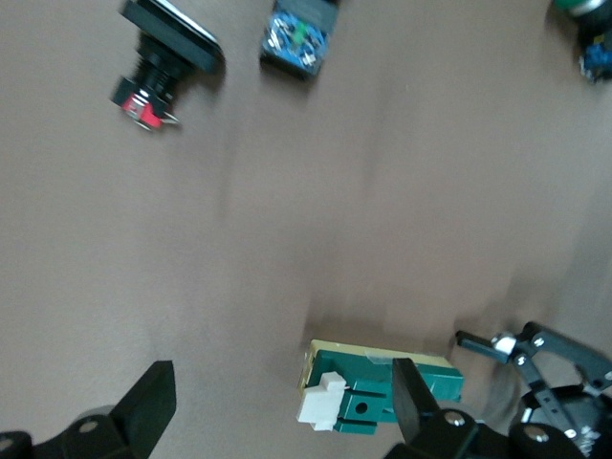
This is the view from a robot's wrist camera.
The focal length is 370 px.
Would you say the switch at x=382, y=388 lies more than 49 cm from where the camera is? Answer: Nope
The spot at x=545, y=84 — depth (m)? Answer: 0.279
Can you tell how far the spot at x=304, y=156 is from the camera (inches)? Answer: 9.8
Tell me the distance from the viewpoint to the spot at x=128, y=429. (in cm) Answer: 11.2
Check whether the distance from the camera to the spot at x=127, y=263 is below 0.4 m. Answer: Yep
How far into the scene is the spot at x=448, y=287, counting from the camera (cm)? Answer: 29.9
